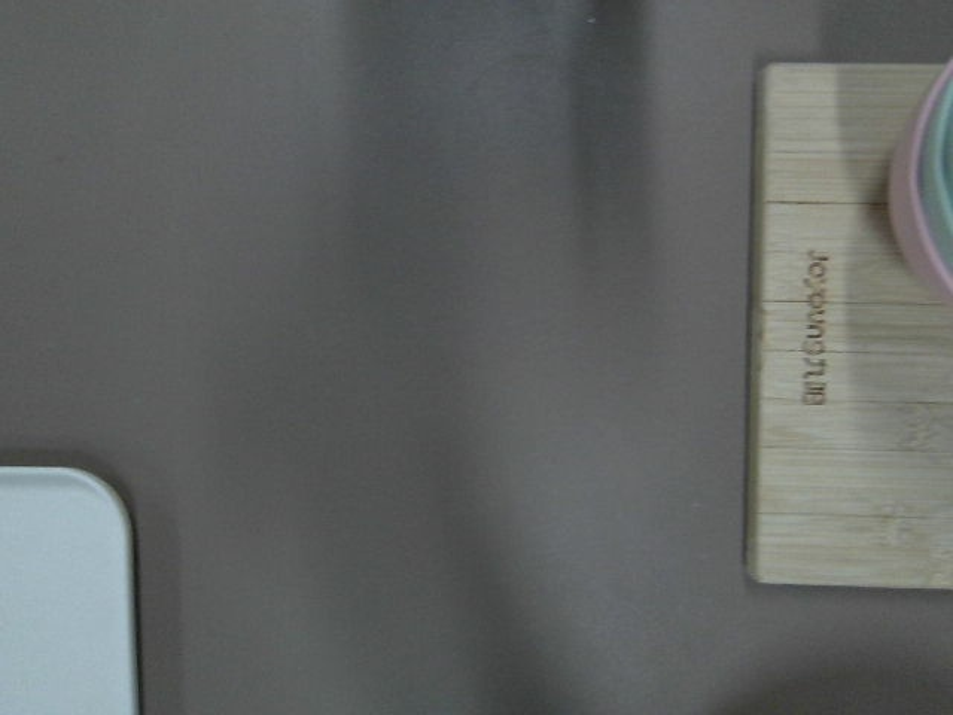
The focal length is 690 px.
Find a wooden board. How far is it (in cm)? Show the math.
Position in the image: (852, 338)
Edge pixels: (850, 66), (850, 584)
Apparent size = 584 − 66 = 518 px
Real size ≈ 23.7 cm
Distance from the camera = focal length × real size ÷ apparent size = 690 × 23.7 ÷ 518 = 31.6 cm
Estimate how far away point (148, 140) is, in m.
0.342
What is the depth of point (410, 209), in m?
0.337
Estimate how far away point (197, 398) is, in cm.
34.6
